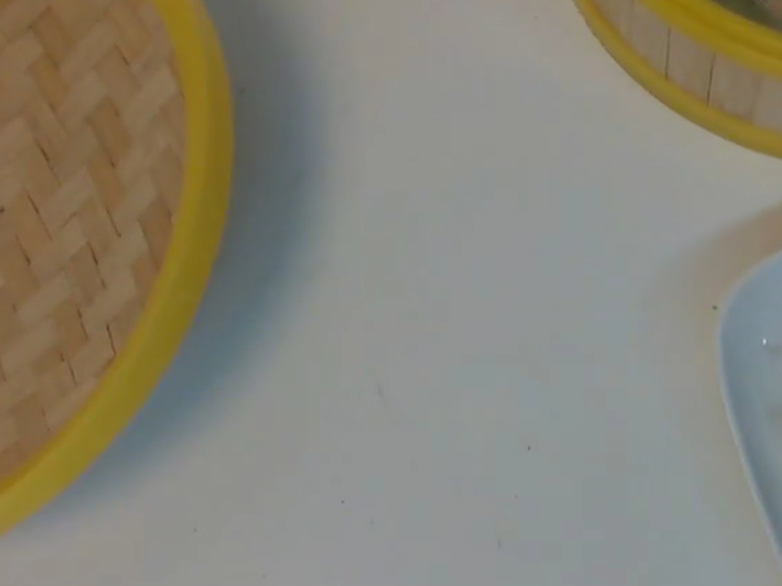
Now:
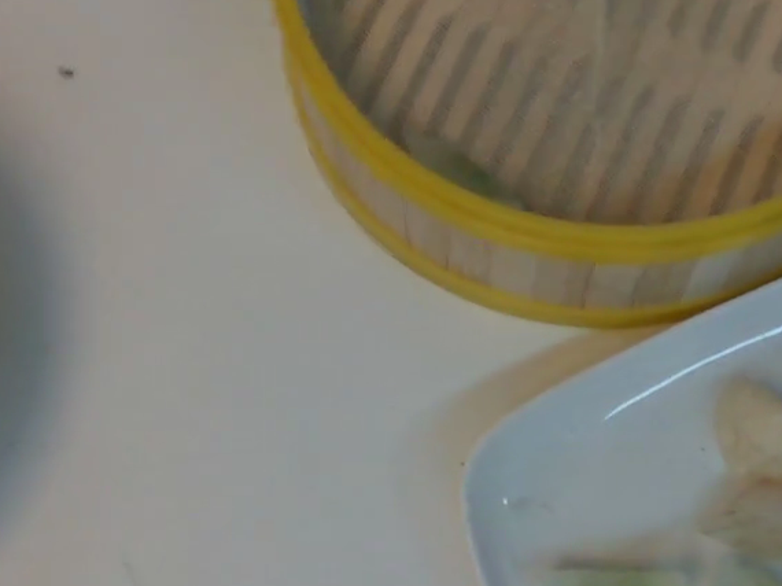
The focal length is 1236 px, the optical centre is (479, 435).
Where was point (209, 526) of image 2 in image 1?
[457, 359]
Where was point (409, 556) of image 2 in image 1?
[656, 400]
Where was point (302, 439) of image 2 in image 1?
[552, 277]
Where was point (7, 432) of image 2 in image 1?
[266, 259]
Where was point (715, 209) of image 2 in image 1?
out of view
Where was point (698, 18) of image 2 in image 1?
out of view
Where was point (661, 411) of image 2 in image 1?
out of view
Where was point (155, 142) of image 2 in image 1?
out of view
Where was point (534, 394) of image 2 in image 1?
out of view
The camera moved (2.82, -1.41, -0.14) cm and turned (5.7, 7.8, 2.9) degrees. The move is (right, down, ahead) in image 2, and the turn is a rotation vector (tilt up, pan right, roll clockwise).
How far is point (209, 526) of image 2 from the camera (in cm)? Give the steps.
Match in image 1: (457, 359)
Lens distortion: small
Corrected for the turn = (457, 359) rotated by (-5.7, -7.8, -2.9) degrees = (287, 488)
Disparity in x = 287 - 209 = 78 px
Pixels from centre = 287 - 479 = -192 px
Depth = (focal length × move right - pixels from centre × move ahead) / disparity = (1236 × 2.82 - (-192) × (-0.14)) / 78 = (3485.52 - 26.88) / 78 = 3458.64 / 78 = 44.3 cm
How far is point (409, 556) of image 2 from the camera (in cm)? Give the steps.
Match in image 1: (656, 400)
Lens distortion: small
Corrected for the turn = (656, 400) rotated by (-5.7, -7.8, -2.9) degrees = (488, 518)
Disparity in x = 488 - 409 = 79 px
Pixels from centre = 488 - 479 = 9 px
Depth = (focal length × move right - pixels from centre × move ahead) / disparity = (1236 × 2.82 - 9 × (-0.14)) / 79 = (3485.52 - (-1.26)) / 79 = 3486.78 / 79 = 44.1 cm
